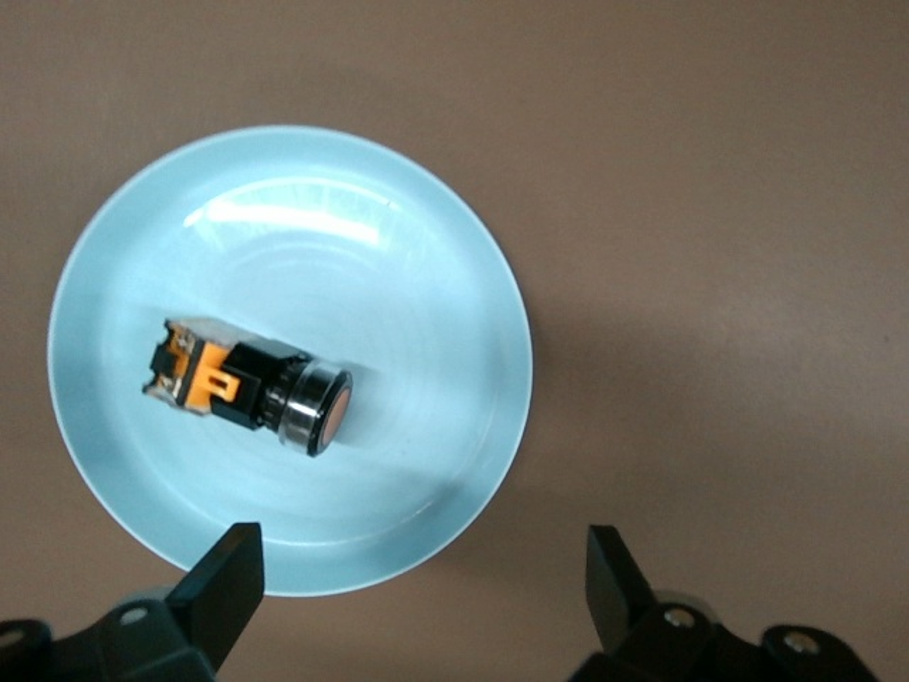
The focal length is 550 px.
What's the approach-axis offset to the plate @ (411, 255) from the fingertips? Something like 6.9 cm.
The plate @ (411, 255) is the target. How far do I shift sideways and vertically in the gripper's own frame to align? It's 0.9 cm to the left and 9.4 cm up.
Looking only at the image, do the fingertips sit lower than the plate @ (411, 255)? Yes.
